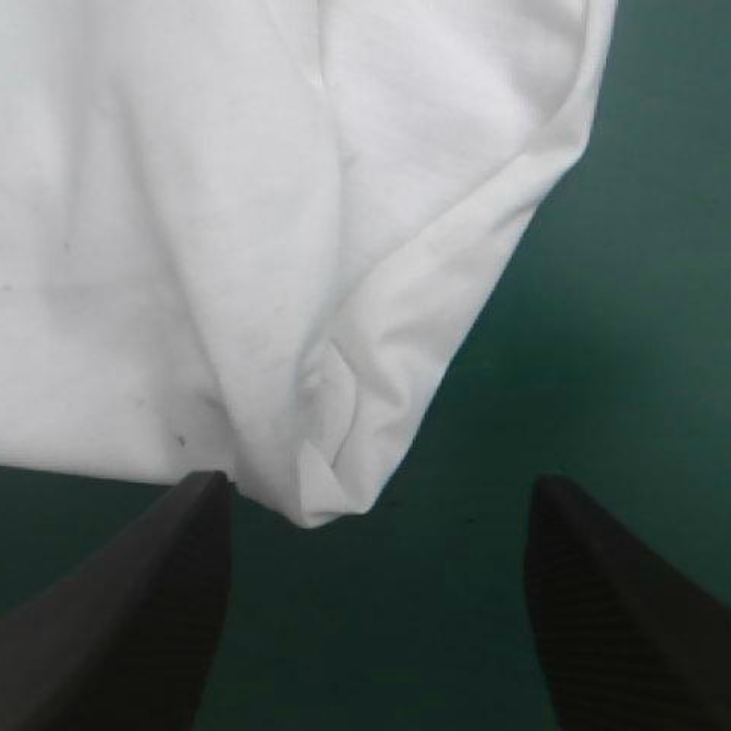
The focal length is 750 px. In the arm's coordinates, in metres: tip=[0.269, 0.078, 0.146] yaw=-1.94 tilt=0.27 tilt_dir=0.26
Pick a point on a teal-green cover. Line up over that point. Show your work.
Teal-green cover: pixel (708, 229)
Where the gripper would land: (409, 442)
Offset right in the picture ≈ 0.064 m
Offset up in the picture ≈ 0.049 m
Picture right, in the arm's axes = (cos(yaw), sin(yaw)) = (cos(-1.94), sin(-1.94)) = (-0.361, -0.933)
Picture up, in the arm's axes = (-sin(yaw), cos(yaw)) = (0.933, -0.361)
Move = offset right · picture right + offset up · picture up = 0.064 · (-0.361, -0.933) + 0.049 · (0.933, -0.361) = (0.023, -0.077) m
Target = tip + move = (0.269, 0.078) + (0.023, -0.077) = (0.292, 0.001) m
Length of the move = √(0.023² + (-0.077)²) = 0.080 m
Already lined up (within 0.02 m)? 0.080 ≥ 0.02, so no
